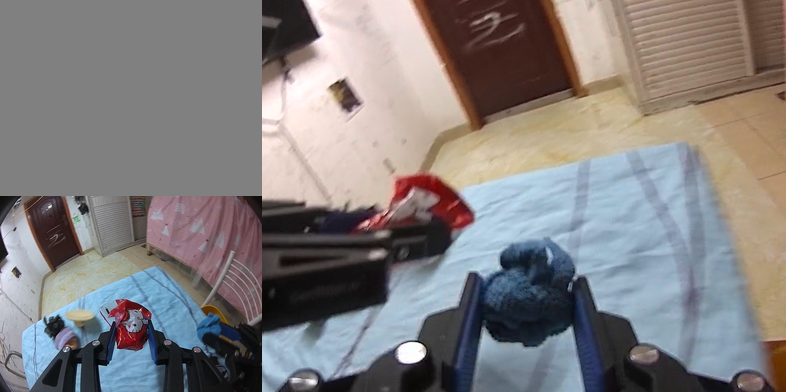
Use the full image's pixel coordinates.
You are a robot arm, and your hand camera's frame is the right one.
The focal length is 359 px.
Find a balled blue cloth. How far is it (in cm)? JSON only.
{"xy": [528, 296], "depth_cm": 10.8}
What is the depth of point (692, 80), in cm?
181.4
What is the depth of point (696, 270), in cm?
20.3
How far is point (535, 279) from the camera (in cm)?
11.1
